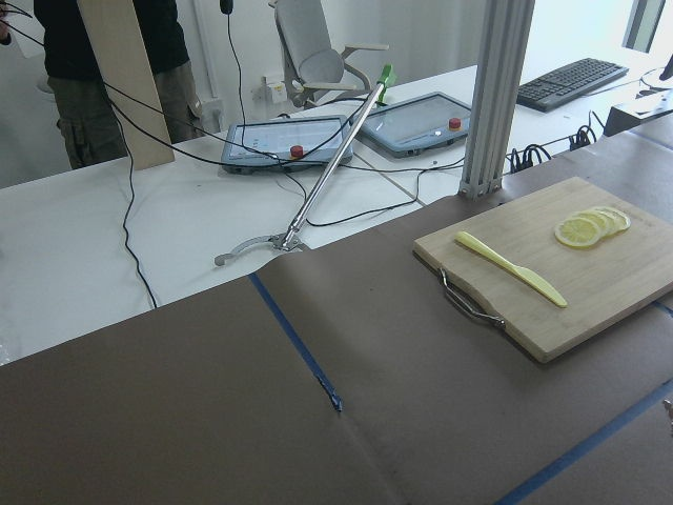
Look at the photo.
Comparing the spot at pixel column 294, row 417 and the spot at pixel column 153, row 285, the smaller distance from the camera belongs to the spot at pixel column 294, row 417.
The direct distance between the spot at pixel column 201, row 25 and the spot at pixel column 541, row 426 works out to 229.5 centimeters.
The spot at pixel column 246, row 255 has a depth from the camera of 86.4 centimeters.
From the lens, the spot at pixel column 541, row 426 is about 46.8 centimeters away.
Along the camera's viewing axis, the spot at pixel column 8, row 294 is 80.4 centimeters out.
